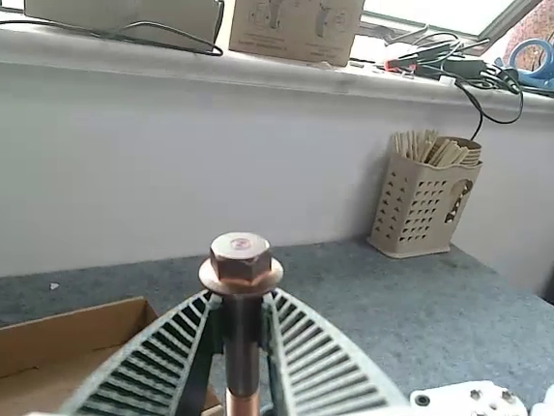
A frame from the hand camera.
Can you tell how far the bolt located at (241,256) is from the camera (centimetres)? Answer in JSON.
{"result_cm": 11.7}
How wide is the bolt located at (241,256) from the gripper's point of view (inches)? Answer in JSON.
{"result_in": 0.7}
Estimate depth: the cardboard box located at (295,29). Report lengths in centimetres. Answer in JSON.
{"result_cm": 52.2}
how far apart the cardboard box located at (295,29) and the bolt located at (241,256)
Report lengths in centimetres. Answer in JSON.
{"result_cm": 47.9}
